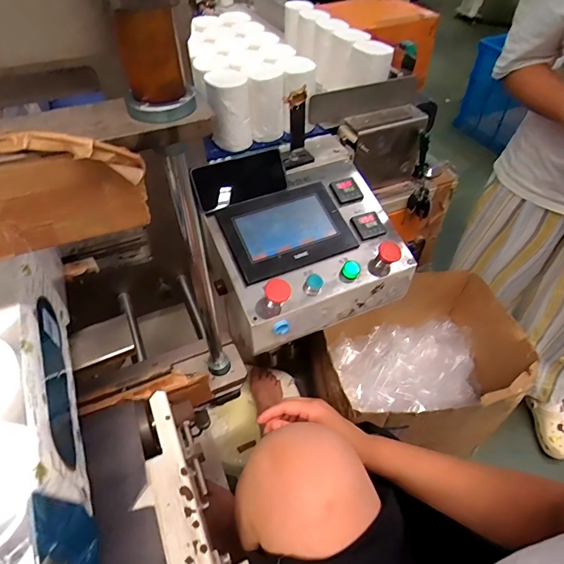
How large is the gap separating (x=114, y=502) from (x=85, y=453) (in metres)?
0.062

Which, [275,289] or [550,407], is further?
[550,407]

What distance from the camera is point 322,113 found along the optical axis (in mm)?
795

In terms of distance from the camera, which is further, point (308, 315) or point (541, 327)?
point (541, 327)

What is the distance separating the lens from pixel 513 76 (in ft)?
3.121

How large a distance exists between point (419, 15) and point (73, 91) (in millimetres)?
972

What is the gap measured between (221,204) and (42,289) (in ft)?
1.051

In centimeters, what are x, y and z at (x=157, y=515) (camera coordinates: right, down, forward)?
(-11.9, 22.3, 37.9)

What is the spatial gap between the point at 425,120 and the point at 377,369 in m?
0.683

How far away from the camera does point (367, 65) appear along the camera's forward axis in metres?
0.792

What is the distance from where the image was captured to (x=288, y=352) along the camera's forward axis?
112.0cm

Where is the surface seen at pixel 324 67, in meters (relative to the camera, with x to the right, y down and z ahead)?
(0.102, -0.509, 0.942)

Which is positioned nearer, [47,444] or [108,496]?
[47,444]

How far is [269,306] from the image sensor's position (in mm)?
615

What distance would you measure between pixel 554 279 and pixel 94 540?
1.253 meters

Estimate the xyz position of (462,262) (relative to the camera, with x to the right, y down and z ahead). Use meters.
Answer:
(0.613, -0.068, 1.352)

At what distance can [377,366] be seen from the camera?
3.861 ft

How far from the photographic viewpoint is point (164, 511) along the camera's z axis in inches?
15.02

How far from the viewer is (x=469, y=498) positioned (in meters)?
0.441

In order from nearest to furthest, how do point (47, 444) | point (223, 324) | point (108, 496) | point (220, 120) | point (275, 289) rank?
point (47, 444) < point (108, 496) < point (275, 289) < point (220, 120) < point (223, 324)

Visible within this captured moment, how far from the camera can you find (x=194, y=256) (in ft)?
1.410

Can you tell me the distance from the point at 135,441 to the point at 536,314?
125.2 centimetres

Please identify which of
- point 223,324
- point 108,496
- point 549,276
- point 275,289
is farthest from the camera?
point 549,276
